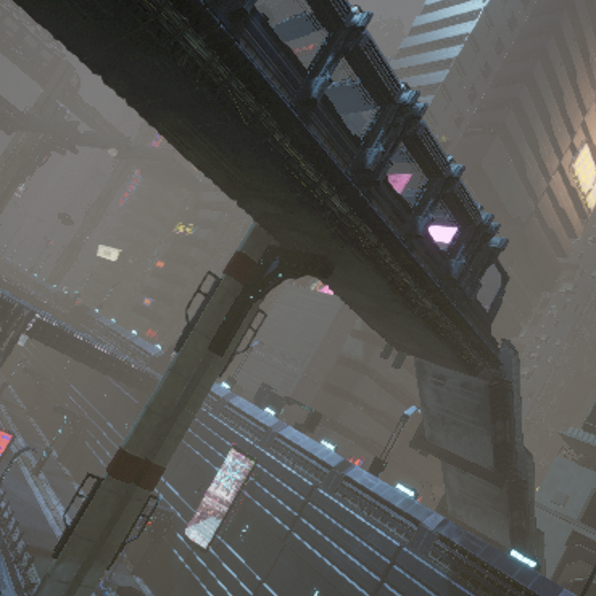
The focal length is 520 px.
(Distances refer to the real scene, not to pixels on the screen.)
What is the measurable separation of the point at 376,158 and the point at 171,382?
1089 cm

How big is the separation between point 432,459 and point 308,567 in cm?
4018

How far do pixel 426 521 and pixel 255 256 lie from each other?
15.3 meters

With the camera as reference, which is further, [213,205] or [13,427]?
[213,205]

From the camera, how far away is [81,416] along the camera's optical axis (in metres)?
46.3

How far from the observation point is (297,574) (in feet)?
88.0

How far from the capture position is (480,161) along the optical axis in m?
54.1

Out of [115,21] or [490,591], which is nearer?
[115,21]

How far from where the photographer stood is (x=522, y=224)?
61795 millimetres

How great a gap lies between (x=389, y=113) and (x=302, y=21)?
3805mm

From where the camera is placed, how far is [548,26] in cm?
5866

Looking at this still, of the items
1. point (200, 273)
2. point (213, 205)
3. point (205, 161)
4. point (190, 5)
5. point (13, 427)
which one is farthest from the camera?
point (213, 205)

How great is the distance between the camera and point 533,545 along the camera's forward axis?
3165cm

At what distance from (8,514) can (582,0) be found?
7029 cm

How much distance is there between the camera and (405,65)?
2343 inches

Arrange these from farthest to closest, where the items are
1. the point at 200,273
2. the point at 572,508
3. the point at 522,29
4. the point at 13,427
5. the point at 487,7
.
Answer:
the point at 200,273, the point at 522,29, the point at 487,7, the point at 13,427, the point at 572,508

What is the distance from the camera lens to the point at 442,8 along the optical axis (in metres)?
60.9

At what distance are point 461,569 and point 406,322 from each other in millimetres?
11367

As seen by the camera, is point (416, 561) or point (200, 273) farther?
point (200, 273)

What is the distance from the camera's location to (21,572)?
2339 cm

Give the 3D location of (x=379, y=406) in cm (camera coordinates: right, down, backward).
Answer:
(767, 1085, -5129)

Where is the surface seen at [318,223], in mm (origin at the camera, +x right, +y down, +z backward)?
(519, -2294, -16709)

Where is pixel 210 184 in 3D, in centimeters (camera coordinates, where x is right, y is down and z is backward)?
(-1367, -1685, -7820)
